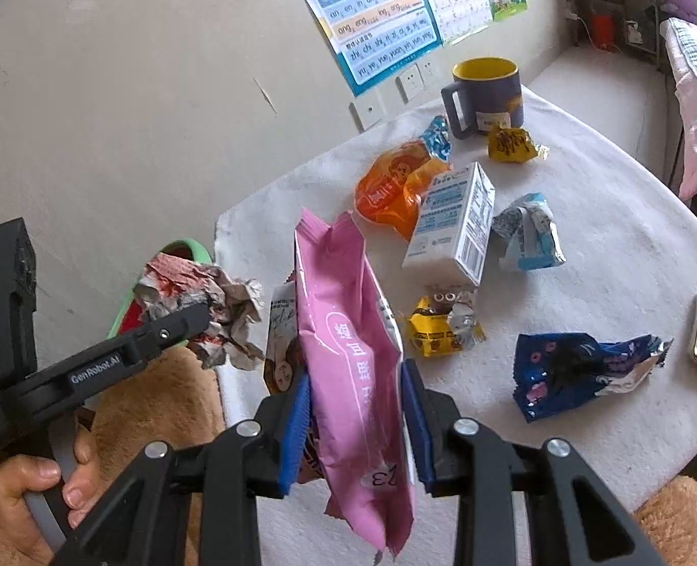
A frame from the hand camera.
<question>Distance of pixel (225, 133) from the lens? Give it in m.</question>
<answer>I'd estimate 0.532 m.</answer>
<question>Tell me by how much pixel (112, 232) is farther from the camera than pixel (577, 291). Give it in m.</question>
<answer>Pixel (112, 232) is farther by 0.266 m.</answer>
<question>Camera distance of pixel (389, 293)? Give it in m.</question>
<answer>Depth: 0.274 m.</answer>
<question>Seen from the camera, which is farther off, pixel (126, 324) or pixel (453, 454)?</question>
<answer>Pixel (126, 324) is further.</answer>
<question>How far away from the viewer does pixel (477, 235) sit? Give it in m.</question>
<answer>That's 0.228 m.</answer>
